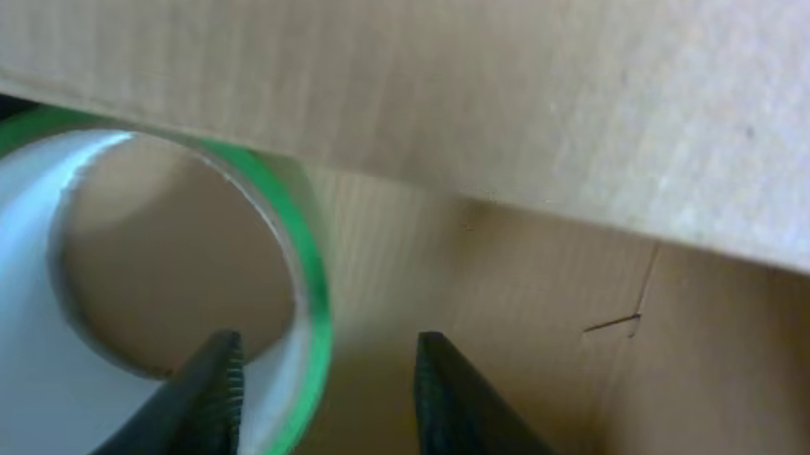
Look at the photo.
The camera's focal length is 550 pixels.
### Were the cardboard box at (666, 351) exchanged with an item placed at the very middle of the picture, in which direction, right or left, would the item be carried?
Right.

### After giving the photo a quarter turn to the left, is the gripper above or below the tape roll at (19, 391)?
Above.

